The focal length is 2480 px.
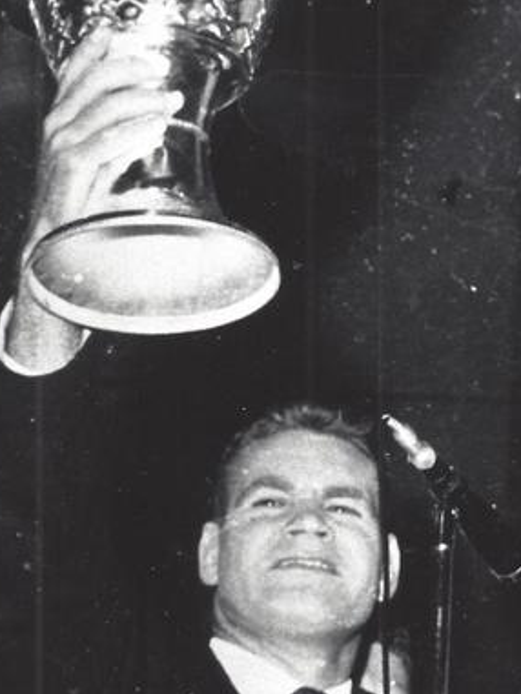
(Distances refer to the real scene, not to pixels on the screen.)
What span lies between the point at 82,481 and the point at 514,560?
2.68 metres

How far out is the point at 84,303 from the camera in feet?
8.84

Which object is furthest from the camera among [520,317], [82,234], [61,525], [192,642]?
[520,317]

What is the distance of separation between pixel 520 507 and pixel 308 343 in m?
0.66

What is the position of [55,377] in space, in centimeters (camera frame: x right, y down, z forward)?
(-47, 7, 569)

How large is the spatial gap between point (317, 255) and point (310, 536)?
3.21 metres

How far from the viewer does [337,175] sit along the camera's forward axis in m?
6.43

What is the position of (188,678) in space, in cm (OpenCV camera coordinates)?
(-9, 44, 325)

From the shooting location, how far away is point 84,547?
16.9 feet

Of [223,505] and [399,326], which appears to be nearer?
[223,505]

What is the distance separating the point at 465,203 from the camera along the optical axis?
640 cm

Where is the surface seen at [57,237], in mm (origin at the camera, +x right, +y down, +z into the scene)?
(-214, -115, 2620)

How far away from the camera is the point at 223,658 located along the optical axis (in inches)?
132

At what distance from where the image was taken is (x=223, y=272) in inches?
107

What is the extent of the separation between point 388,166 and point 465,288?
1.36ft

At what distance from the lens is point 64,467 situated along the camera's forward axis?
5.43 m

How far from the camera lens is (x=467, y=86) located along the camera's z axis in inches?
258

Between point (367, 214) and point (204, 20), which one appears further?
point (367, 214)

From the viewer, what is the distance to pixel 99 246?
2690mm

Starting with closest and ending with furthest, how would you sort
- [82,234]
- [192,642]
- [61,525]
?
[82,234] < [192,642] < [61,525]

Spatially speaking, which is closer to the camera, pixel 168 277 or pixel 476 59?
pixel 168 277

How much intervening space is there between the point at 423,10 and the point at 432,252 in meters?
0.75

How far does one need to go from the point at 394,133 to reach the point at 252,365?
3.12 feet
